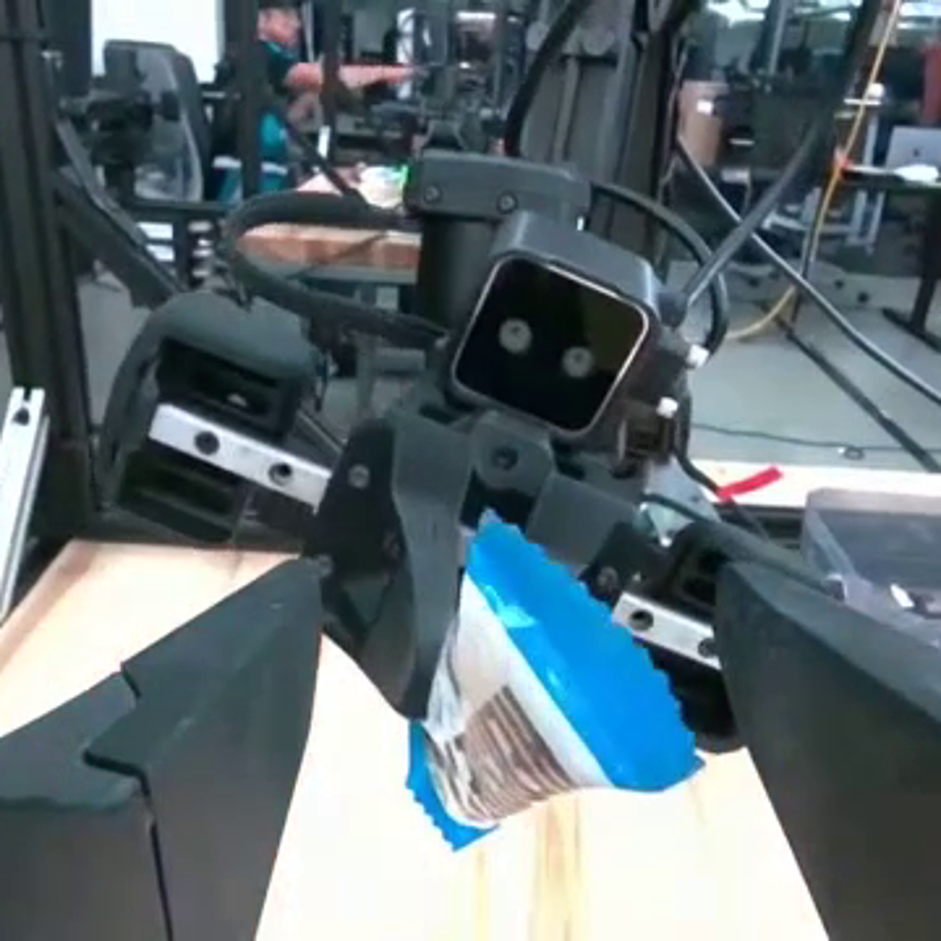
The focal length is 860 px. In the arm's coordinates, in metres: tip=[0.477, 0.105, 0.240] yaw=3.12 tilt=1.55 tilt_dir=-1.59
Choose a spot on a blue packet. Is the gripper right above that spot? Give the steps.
Blue packet: at (531, 709)
Going straight down, the gripper lands at: (535, 676)
Offset right in the image ~ -0.001 m
Offset up in the image ~ -0.006 m
Image right, in the arm's axes = (cos(yaw), sin(yaw)) = (cos(3.12), sin(3.12)) = (-1.000, 0.022)
Image up, in the arm's axes = (-sin(yaw), cos(yaw)) = (-0.022, -1.000)
Move = offset right * image right + offset up * image up = -0.001 * (-1.000, 0.022) + (-0.006) * (-0.022, -1.000) = (0.001, 0.006) m
Target = tip + move = (0.477, 0.105) + (0.001, 0.006) = (0.478, 0.111) m
Distance to move = sqrt(0.001**2 + 0.006**2) = 0.006 m
Lined up (within 0.02 m)? 0.006 < 0.02, so yes
